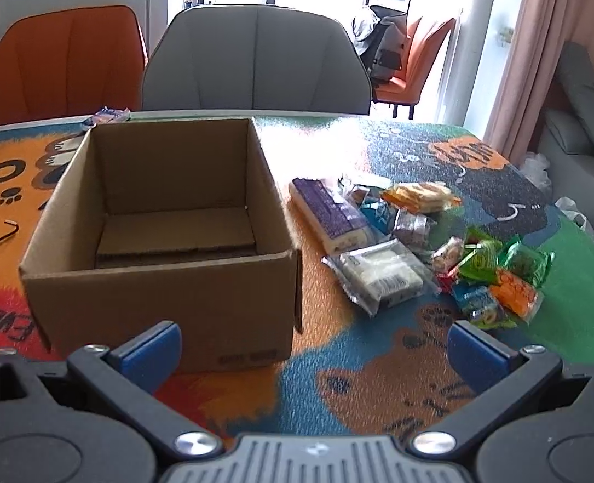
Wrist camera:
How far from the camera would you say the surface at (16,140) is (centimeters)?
It's 52.2 cm away.

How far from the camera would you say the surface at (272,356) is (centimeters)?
It's 26.2 cm away.

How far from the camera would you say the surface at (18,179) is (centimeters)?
It's 43.1 cm away.

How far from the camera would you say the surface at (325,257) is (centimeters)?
It's 35.1 cm away.

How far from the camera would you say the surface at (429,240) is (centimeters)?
It's 41.5 cm away.

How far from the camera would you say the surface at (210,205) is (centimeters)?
It's 40.6 cm away.

